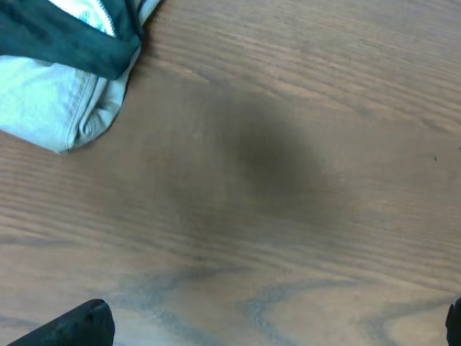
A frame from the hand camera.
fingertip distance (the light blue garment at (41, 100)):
0.280 m
